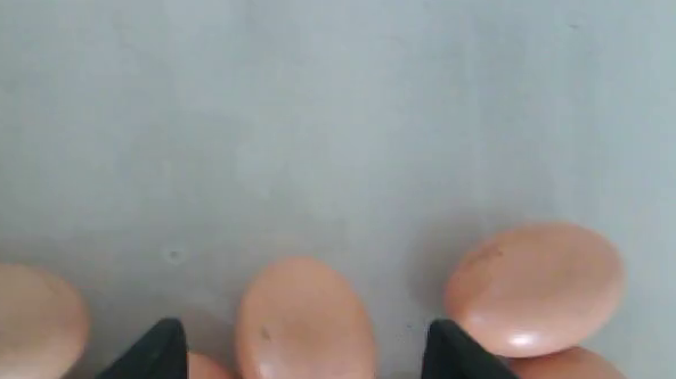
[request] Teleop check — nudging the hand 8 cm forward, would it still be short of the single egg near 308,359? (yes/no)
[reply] no
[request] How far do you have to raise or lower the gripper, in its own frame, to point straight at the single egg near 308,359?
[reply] down 2.4 cm
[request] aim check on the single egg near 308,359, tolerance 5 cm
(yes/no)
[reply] yes
